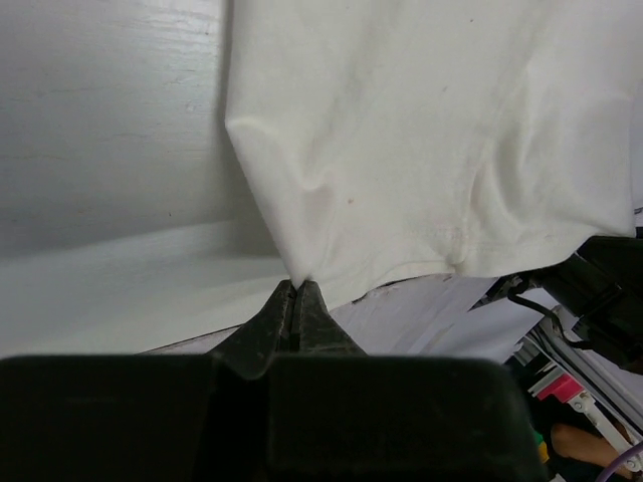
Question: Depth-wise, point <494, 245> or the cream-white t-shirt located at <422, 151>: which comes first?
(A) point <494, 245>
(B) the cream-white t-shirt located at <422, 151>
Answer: (B)

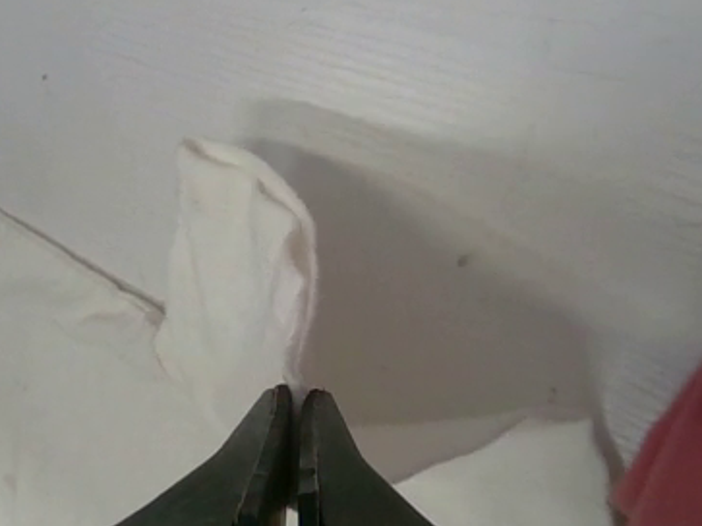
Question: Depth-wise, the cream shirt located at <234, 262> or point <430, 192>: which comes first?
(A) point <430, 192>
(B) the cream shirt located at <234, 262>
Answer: (A)

